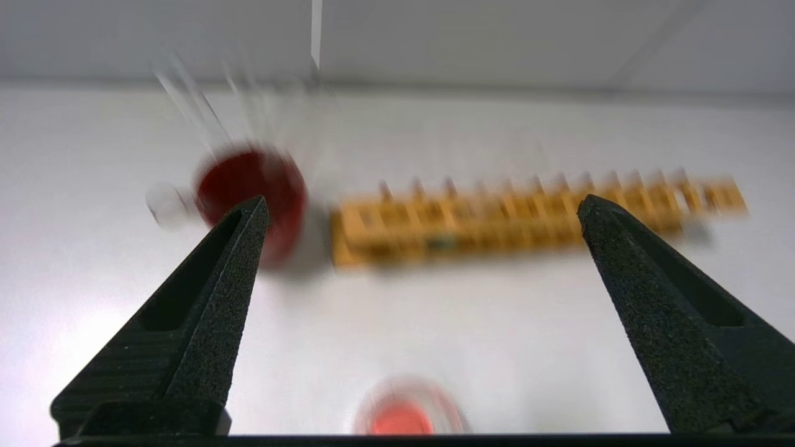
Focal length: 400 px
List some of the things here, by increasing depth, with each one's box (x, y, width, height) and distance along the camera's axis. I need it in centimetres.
1. yellow wooden rack: [331, 173, 416, 94], 31.9 cm
2. red cup: [196, 145, 111, 123], 33.2 cm
3. clear plastic stick: [154, 54, 76, 107], 42.0 cm
4. clear plastic stick: [222, 58, 54, 87], 44.6 cm

